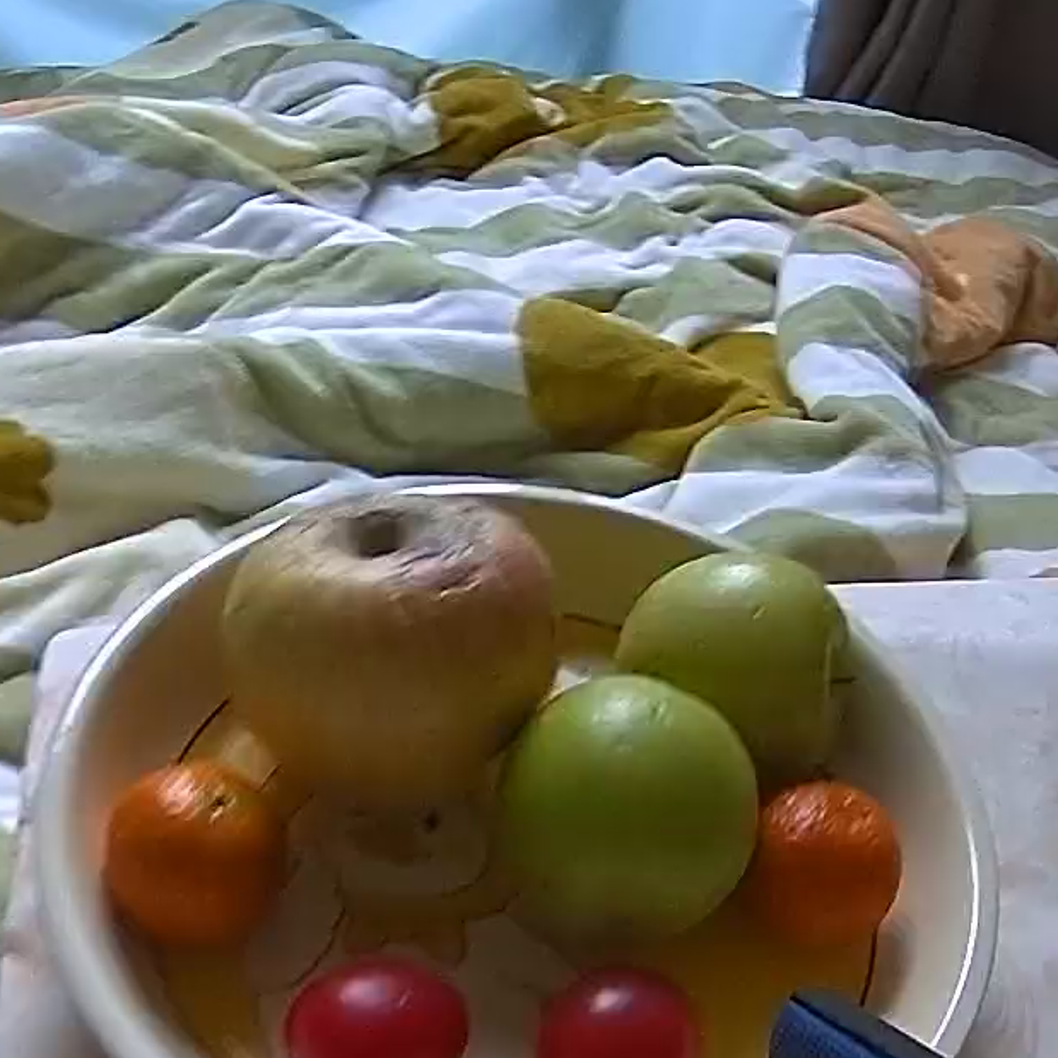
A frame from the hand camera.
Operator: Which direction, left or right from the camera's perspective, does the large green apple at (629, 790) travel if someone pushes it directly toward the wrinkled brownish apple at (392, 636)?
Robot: Left.
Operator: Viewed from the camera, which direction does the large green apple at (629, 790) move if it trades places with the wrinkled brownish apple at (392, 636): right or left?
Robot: Left.
